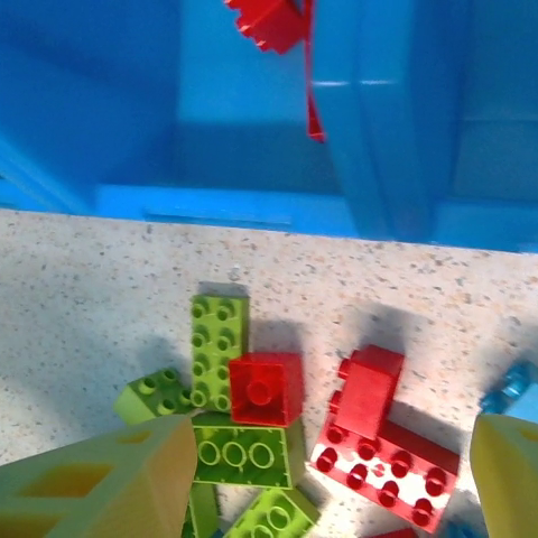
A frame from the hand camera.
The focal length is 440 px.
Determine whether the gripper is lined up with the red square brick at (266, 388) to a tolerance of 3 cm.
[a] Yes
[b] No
b
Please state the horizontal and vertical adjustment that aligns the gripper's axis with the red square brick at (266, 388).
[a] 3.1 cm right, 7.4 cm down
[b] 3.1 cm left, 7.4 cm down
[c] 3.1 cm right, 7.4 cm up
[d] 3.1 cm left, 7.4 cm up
b
